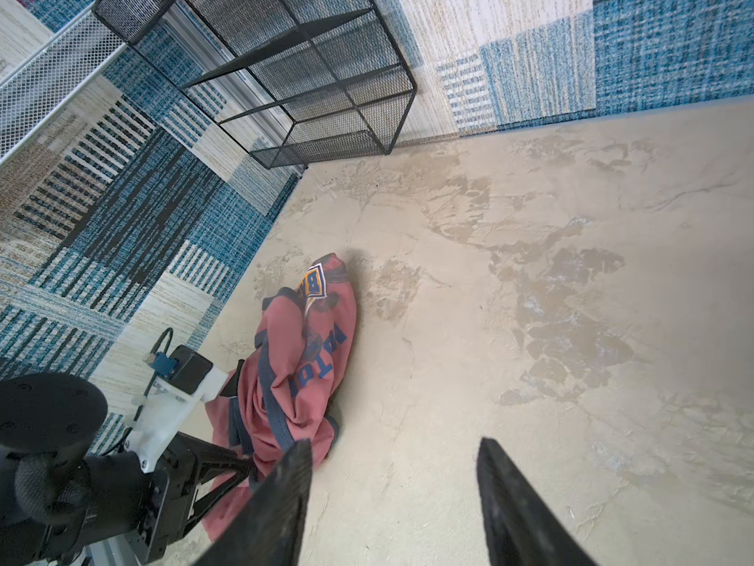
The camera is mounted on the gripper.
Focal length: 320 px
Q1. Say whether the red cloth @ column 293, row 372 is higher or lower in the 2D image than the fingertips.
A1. In the 2D image, the red cloth @ column 293, row 372 appears higher than the fingertips.

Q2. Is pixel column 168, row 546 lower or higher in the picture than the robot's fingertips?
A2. In the picture, pixel column 168, row 546 appears lower than the robot's fingertips.

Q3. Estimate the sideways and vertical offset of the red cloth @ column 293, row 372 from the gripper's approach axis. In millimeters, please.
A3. It's 104 millimeters to the left and 150 millimeters down in the gripper's frame.

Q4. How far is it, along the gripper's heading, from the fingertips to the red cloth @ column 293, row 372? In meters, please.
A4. Roughly 0.202 meters.

